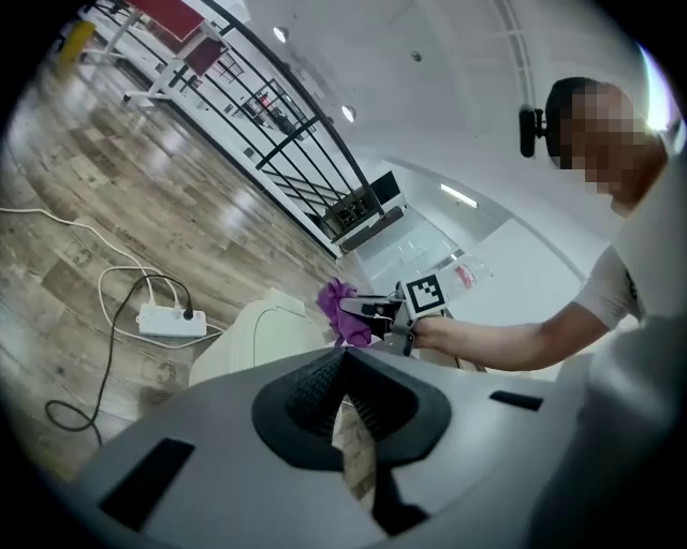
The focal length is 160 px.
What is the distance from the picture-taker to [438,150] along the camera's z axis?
230.8cm

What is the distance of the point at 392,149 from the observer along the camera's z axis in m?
3.150

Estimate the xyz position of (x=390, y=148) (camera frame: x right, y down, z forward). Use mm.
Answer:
(1102, -2853, 3218)

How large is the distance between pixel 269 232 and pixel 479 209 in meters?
3.895

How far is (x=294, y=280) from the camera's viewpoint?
1.172 m

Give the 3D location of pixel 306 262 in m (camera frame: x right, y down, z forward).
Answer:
(-0.351, -0.074, 1.535)

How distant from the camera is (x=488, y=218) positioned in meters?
2.586

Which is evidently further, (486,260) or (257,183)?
(257,183)

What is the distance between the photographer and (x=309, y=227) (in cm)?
204.4

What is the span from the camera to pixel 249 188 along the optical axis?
1.315 m

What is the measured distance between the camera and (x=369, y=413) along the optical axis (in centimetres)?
7.9

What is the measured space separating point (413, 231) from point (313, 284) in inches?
147.59

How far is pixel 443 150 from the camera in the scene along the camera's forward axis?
222.7 cm

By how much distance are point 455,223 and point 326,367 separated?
14.577 ft

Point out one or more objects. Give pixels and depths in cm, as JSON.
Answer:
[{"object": "bin", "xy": [258, 335], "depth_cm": 22.8}, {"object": "cloth", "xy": [339, 312], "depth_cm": 30.1}]

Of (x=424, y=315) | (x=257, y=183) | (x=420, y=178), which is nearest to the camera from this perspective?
(x=424, y=315)

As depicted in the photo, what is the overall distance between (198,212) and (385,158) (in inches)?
159.81

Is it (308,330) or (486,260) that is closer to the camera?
(308,330)
